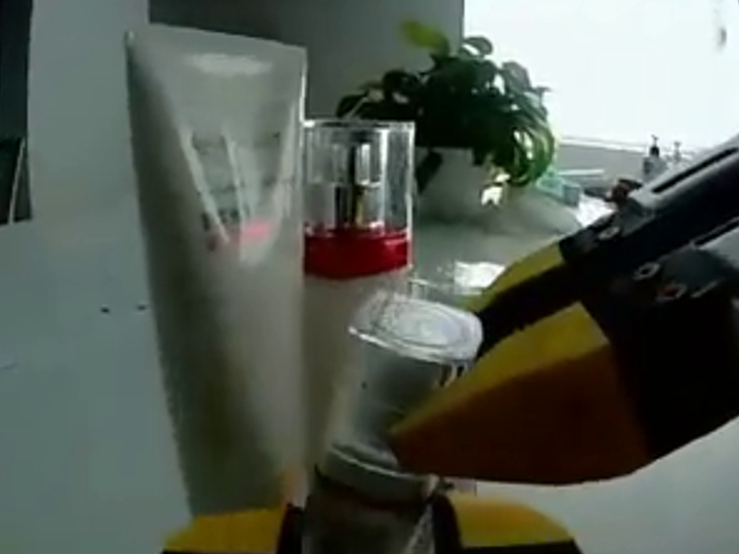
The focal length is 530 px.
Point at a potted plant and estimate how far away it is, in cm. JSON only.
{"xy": [475, 108], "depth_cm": 83.9}
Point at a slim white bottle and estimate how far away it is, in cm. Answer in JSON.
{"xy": [353, 158], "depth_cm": 16.4}
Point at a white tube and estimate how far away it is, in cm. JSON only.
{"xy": [215, 101], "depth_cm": 11.6}
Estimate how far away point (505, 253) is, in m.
0.69
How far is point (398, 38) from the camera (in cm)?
249.2
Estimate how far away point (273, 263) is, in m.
0.14
